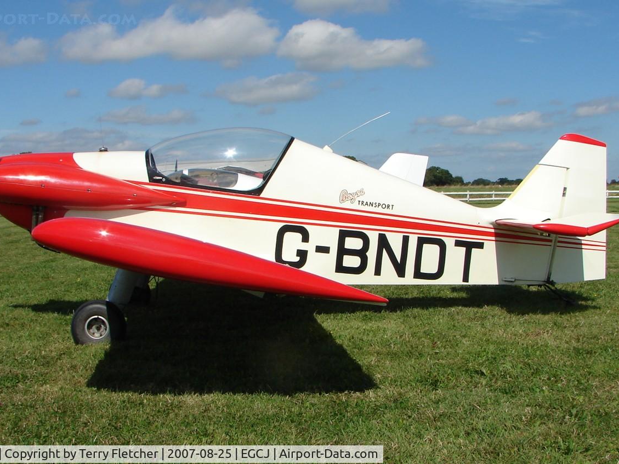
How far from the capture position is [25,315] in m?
6.23

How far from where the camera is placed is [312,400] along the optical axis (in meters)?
4.05

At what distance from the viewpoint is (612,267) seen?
30.0 feet

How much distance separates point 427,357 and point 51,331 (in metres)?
3.91

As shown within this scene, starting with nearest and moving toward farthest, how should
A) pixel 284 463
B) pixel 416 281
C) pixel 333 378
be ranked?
pixel 284 463
pixel 333 378
pixel 416 281

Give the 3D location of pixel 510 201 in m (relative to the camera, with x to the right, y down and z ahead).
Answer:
(2.41, -0.36, 6.46)

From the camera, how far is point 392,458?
10.6 ft

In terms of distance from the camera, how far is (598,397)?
13.2 ft

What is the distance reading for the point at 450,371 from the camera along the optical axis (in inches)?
179

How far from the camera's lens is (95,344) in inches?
202

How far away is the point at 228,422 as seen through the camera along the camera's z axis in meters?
3.67

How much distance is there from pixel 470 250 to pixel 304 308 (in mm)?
2163

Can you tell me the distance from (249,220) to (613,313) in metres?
4.46

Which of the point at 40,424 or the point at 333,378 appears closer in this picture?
the point at 40,424

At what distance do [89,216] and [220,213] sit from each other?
3.91 ft

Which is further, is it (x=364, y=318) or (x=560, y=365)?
(x=364, y=318)

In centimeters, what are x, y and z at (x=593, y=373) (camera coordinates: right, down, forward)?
(235, 118, 448)

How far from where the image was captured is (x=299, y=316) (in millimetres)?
6417

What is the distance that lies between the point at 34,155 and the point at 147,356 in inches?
93.1

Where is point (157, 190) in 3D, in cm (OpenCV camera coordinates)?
(-142, -38, 493)

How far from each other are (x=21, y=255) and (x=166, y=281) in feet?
15.1

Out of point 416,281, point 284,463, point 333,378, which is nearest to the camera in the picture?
point 284,463
